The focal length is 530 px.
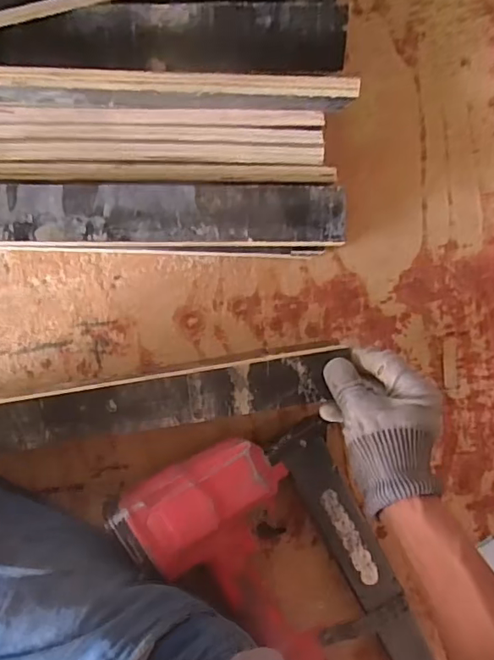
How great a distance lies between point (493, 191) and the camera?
1.963ft

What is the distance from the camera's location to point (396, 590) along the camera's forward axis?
1.713 feet

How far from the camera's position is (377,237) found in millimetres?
575

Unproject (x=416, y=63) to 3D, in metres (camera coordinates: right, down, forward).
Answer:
(0.157, -0.249, 0.583)

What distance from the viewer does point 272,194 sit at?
0.49 meters

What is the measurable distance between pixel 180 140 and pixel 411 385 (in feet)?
0.93

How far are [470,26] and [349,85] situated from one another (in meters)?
0.21

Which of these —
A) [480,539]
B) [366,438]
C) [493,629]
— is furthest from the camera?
[480,539]

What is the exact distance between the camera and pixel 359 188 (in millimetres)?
576

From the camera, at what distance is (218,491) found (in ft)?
1.51

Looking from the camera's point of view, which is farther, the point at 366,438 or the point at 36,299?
the point at 36,299

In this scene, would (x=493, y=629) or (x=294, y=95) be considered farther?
(x=294, y=95)

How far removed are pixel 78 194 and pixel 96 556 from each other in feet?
1.03

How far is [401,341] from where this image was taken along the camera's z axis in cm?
57.3

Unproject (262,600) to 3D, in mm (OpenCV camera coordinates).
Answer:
(17, 266, 496)

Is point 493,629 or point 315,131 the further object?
point 315,131

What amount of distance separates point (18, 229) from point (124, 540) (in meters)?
0.28

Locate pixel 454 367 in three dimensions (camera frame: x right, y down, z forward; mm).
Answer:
(211, 43, 582)

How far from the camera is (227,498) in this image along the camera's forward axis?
46.5cm

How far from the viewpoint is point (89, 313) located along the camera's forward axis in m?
0.52

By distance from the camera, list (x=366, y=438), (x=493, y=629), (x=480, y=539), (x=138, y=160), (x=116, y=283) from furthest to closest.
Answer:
1. (x=480, y=539)
2. (x=116, y=283)
3. (x=138, y=160)
4. (x=366, y=438)
5. (x=493, y=629)

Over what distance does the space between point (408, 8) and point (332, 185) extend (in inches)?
8.29

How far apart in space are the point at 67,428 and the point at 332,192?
0.31 meters
